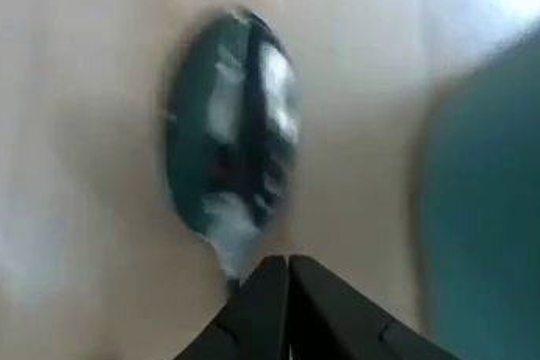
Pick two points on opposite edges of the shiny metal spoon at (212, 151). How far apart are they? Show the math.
Actual size ≈ 3.0 cm
Edges: (163, 151), (296, 151)
Size in pixels = 296 - 163 = 133 px
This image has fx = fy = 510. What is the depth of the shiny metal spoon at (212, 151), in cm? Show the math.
Distance = focal length * actual size / size in pixels = 510 * 3.0 / 133 = 11.5 cm
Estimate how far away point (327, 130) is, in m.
0.14
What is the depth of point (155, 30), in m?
0.13
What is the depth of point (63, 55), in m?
0.12
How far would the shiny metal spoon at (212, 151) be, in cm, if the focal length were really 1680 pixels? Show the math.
Distance = focal length * actual size / size in pixels = 1680 * 3.0 / 133 = 37.9 cm
